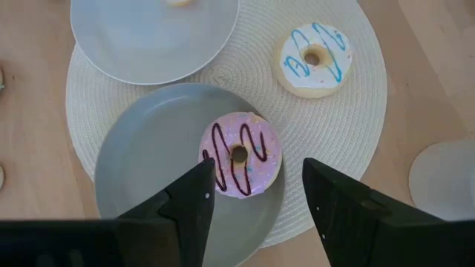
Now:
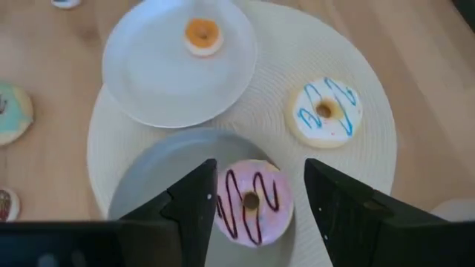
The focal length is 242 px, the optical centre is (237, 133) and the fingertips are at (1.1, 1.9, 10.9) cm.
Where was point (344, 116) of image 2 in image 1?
[332, 62]
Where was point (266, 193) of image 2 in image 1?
[254, 145]
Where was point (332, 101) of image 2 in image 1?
[320, 47]
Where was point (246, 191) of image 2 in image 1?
[234, 144]
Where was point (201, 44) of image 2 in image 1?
out of view
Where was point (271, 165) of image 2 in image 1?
[257, 116]
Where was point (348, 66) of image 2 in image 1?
[337, 9]
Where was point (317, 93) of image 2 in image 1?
[304, 39]
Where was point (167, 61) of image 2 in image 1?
[142, 15]
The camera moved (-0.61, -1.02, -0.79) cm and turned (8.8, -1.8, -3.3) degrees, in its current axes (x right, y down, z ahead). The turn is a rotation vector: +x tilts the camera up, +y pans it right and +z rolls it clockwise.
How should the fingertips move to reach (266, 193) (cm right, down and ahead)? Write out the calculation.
Same point in image 1: (254, 145)
Lens distortion: small
Without the rotation = (254, 145) rotated by (-8.8, 1.8, 3.3) degrees = (260, 184)
Parallax in y = 184 − 193 = -9 px, too small to triangulate
Estimated depth ≈ 18.2 cm
Right of the camera = (x − centre x) × depth / focal length = (266 − 237) × 18.2 / 242 = 2.2 cm
Down from the camera = (y − centre y) × depth / focal length = (193 − 133) × 18.2 / 242 = 4.5 cm
From the fingertips = (right, down, depth) − fingertips = (2.2, 4.5, 18.2) − (1.1, 1.9, 10.9) = (1.1, 2.6, 7.3) cm
If I closed now, would that point be between the fingertips? no
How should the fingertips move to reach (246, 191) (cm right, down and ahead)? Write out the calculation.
Same point in image 1: (234, 144)
Lens distortion: small, but the shift is too small to rely on once the turn is undone
Estimated depth ≈ 18.7 cm
Right of the camera = (x − centre x) × depth / focal length = (246 − 237) × 18.7 / 242 = 0.7 cm
Down from the camera = (y − centre y) × depth / focal length = (191 − 133) × 18.7 / 242 = 4.5 cm
From the fingertips = (right, down, depth) − fingertips = (0.7, 4.5, 18.7) − (1.1, 1.9, 10.9) = (-0.4, 2.6, 7.8) cm
If I closed now, would that point be between the fingertips? no
